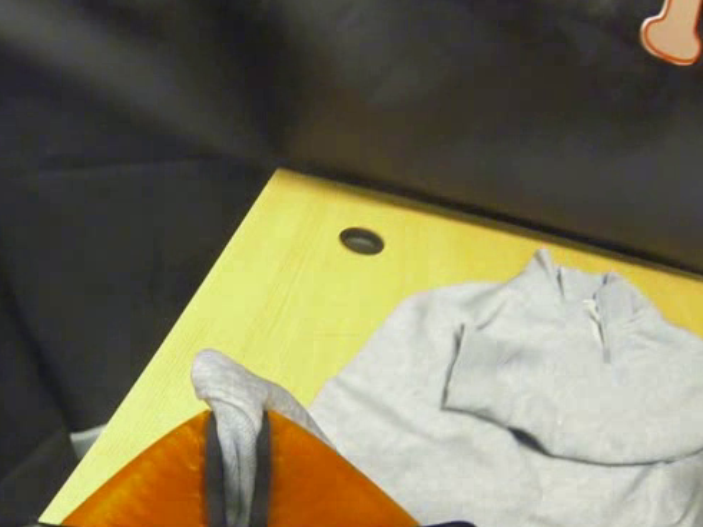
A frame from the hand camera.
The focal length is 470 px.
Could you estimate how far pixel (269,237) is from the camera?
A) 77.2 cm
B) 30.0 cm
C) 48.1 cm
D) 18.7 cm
C
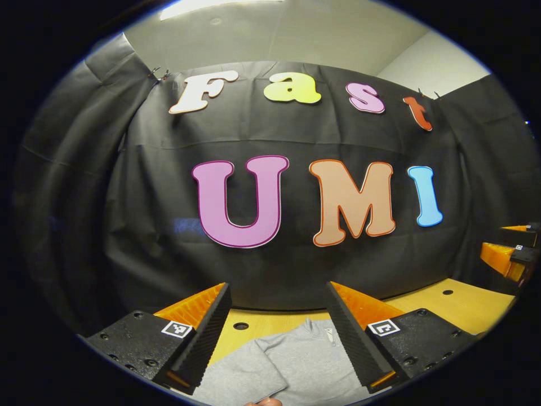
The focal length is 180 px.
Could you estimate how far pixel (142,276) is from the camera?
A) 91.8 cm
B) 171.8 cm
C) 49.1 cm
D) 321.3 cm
C
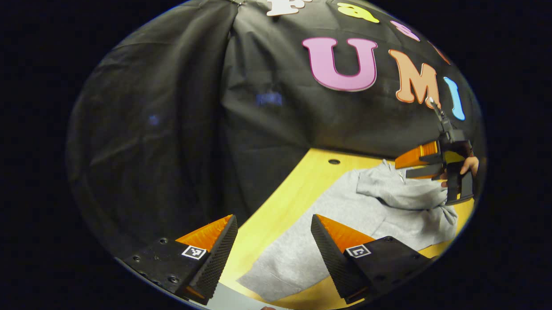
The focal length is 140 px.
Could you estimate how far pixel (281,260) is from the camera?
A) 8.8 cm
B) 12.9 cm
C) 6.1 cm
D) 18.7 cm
D
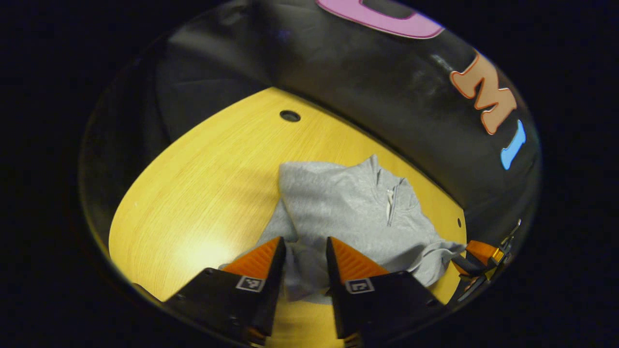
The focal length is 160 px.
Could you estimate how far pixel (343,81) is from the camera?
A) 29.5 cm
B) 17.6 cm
A
